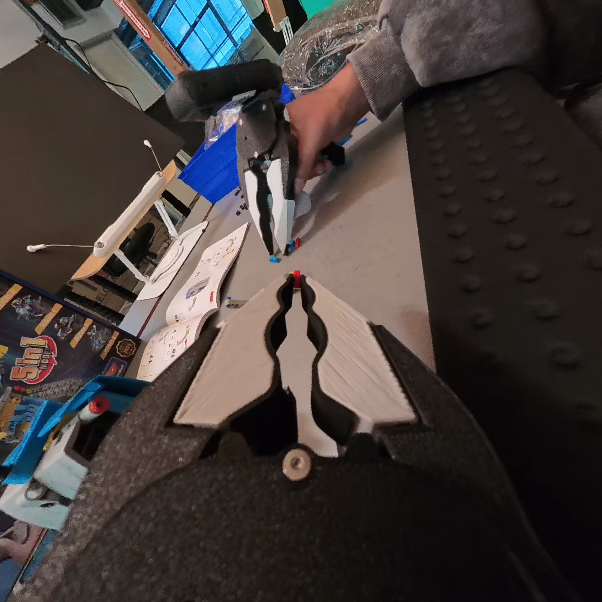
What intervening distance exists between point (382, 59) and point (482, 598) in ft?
1.203

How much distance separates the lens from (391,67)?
25.8cm

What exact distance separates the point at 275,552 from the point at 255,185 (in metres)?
0.319

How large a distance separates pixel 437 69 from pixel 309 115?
127mm

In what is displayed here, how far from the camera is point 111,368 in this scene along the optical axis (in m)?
0.404

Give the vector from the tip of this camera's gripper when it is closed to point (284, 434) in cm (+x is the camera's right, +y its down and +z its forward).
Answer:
(-1.1, 10.6, 2.0)

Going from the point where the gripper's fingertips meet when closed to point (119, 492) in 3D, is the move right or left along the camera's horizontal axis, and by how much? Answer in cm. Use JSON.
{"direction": "left", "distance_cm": 3.6}

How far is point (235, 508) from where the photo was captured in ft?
0.149

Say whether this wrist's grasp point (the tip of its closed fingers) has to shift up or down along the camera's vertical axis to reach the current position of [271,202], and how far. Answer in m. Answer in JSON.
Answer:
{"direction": "up", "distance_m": 0.110}

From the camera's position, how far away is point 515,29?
204 mm

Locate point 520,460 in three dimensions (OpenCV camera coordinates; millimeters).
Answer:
(80, 59, 93)

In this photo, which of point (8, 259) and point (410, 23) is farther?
point (8, 259)

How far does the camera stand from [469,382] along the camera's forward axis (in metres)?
0.115

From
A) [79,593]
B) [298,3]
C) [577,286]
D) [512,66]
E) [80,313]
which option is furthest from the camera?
[298,3]

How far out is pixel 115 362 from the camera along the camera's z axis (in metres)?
0.411

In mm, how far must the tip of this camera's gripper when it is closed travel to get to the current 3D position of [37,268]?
488

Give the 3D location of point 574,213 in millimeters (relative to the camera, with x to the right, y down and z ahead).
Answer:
(137, -44, 126)

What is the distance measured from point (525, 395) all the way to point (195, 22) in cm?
726.0

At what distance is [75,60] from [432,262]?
39.52 inches

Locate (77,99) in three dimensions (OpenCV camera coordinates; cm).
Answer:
(-43.5, -39.1, 49.2)

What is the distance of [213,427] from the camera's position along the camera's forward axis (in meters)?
0.062

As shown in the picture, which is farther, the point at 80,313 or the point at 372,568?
the point at 80,313

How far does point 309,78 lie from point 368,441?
0.850 metres

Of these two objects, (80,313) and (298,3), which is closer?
(80,313)

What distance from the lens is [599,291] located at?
105mm

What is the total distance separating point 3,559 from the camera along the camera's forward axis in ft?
0.906

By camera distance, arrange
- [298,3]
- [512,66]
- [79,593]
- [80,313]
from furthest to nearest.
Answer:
[298,3] → [80,313] → [512,66] → [79,593]
